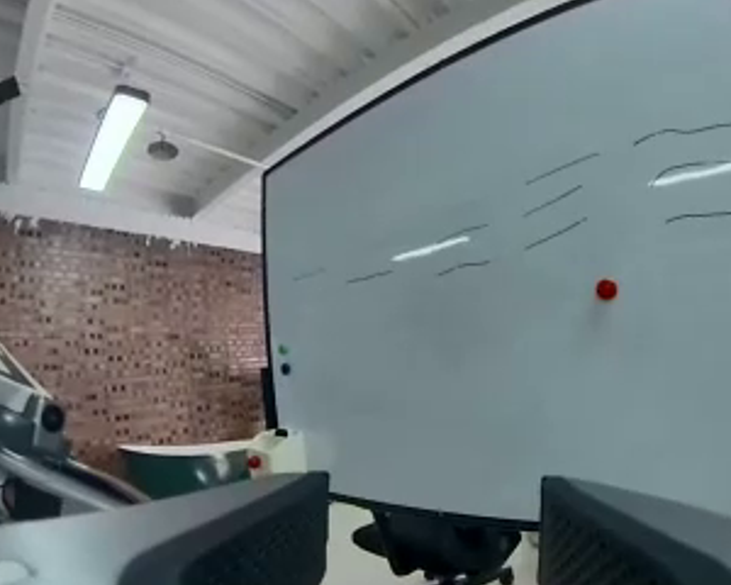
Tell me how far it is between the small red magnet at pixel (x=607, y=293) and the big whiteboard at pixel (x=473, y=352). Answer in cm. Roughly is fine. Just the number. 24
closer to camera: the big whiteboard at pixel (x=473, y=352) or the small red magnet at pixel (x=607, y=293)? small red magnet
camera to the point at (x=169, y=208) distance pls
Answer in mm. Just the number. 3576
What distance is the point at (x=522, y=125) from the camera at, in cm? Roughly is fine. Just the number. 57
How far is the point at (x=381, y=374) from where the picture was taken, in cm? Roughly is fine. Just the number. 74
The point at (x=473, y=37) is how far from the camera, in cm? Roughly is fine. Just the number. 172
